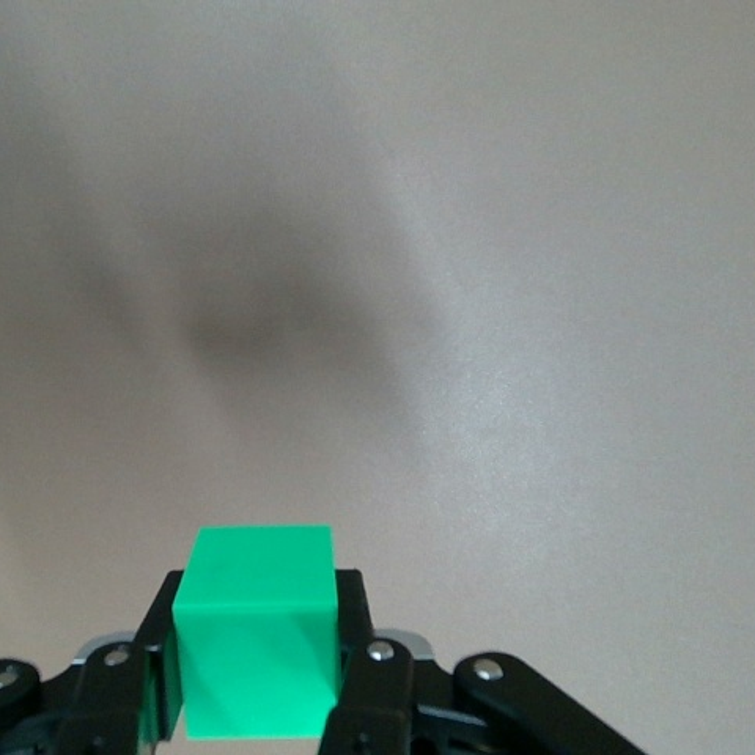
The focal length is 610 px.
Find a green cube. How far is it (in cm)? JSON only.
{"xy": [258, 650], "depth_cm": 12.4}
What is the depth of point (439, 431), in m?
0.313
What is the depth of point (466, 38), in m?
0.290
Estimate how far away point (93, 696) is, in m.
0.102
